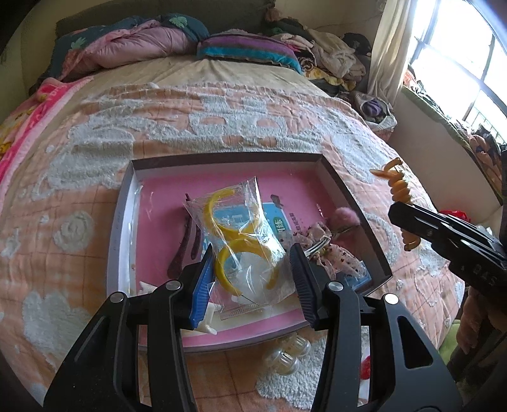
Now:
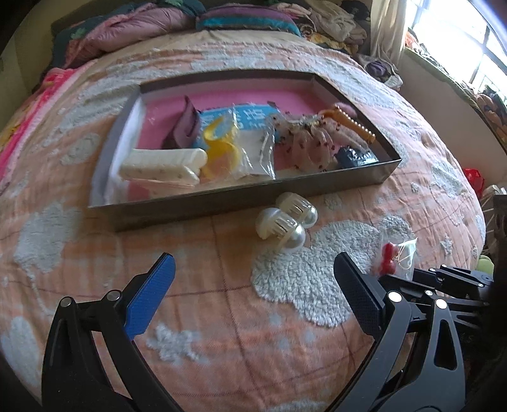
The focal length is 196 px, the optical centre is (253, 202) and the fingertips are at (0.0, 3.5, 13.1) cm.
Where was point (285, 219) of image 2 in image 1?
[286, 359]
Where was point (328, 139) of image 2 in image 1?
[330, 273]
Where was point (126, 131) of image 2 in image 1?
[124, 227]
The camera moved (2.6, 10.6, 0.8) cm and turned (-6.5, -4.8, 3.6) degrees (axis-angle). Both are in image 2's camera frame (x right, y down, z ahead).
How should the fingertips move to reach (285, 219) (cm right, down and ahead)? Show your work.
In image 1: (286, 359)
Lens distortion: too large to triangulate
Depth ≈ 13.0 cm
Right of the camera = (x - centre x) × depth / focal length = (285 - 253) × 13.0 / 196 = 2.1 cm
Down from the camera = (y - centre y) × depth / focal length = (219 - 202) × 13.0 / 196 = 1.1 cm
From the fingertips = (right, down, depth) - fingertips = (2.1, 1.1, 13.0) - (0.0, 3.5, 13.1) = (2.1, -2.4, -0.1) cm
Between the fingers? no
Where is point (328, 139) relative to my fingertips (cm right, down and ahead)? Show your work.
In image 1: (330, 273)
Lens distortion: too large to triangulate
Depth ≈ 16.9 cm
Right of the camera ≈ 7.1 cm
Down from the camera ≈ -5.9 cm
From the fingertips = (right, down, depth) - fingertips = (7.1, -5.9, 16.9) - (0.0, 3.5, 13.1) = (7.1, -9.4, 3.8) cm
Between the fingers? no
